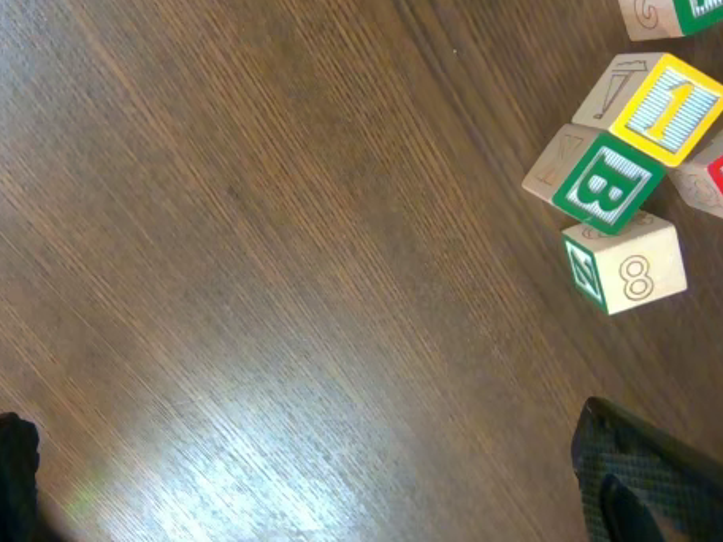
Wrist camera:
Input: how far to the pale wooden block at <628, 271> from the fingertips
Output: Roughly 17.0 cm.
Input: What is the depth gap between the gripper fingertips and the green block at <614, 178>, along the approach direction only?
Output: Roughly 11.0 cm.
Input: Please report the left/right offset of the green block at <614, 178> from the gripper.
Output: Right by 11.9 cm.
